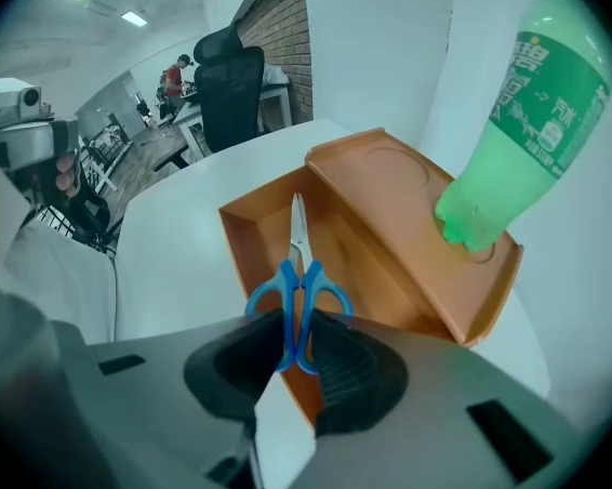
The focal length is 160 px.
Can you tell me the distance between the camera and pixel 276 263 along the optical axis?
19.2 cm

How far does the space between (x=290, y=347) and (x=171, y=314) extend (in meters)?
0.183

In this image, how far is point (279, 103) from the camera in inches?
35.86

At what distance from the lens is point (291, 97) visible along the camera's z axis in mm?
876

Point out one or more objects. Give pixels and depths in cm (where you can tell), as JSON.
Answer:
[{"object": "blue-handled scissors", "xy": [298, 282]}, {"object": "open orange box", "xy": [370, 213], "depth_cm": 14.9}, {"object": "green bottle", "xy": [523, 119]}]

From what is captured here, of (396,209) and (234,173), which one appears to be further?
(234,173)

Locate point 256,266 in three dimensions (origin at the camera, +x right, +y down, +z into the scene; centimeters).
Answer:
(-5.8, 2.7, 18.8)

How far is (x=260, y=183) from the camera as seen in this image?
0.275 metres

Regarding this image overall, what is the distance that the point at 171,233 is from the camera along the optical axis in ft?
0.767

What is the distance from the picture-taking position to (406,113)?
8.41 inches

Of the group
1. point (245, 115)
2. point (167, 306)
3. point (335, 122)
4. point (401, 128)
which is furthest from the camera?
point (245, 115)

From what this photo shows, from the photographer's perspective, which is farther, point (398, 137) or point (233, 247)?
point (398, 137)

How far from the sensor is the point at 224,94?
0.516 meters

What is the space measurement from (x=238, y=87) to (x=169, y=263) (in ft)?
2.450

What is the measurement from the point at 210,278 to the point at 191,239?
8.2cm

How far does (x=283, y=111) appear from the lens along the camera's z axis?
0.967 metres

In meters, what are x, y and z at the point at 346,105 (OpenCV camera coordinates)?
(0.108, -0.350, 0.327)

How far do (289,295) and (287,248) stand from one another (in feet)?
0.316
